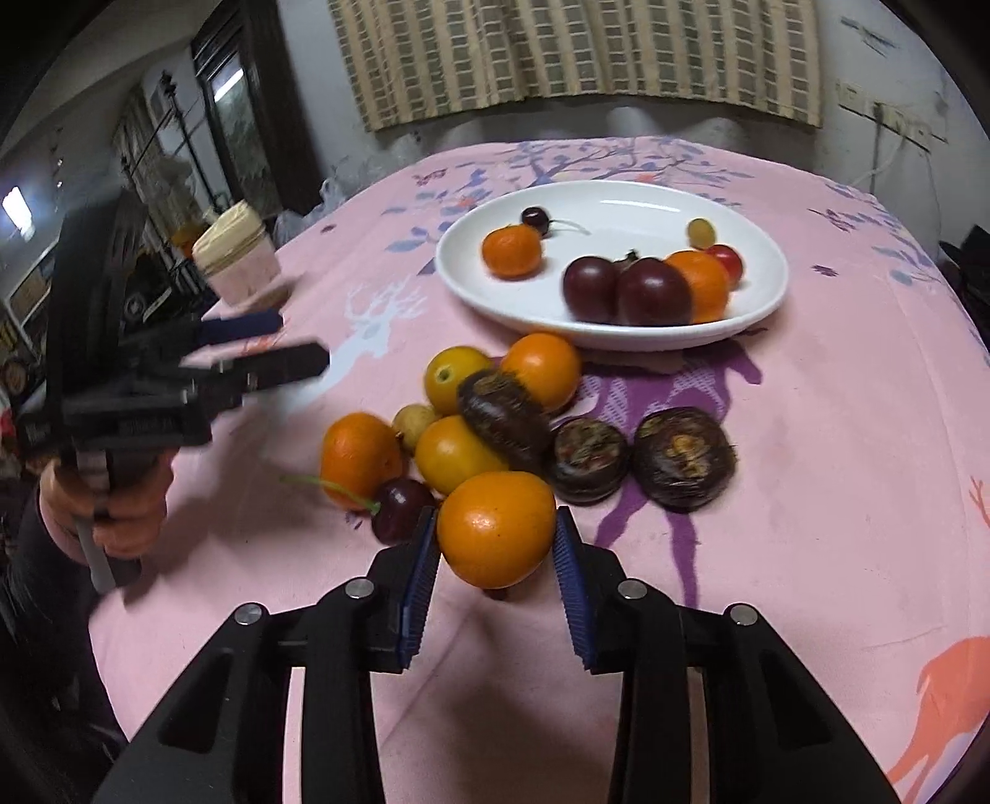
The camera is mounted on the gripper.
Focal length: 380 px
Of the orange seen at 496,523 and the white plate, the camera is farther from the white plate.
To fit around the orange seen at 496,523, the fingers should spread 0.035 m.
The segment joining the orange seen at 496,523 and the dark cherry seen at 654,294 has a length of 0.132 m.
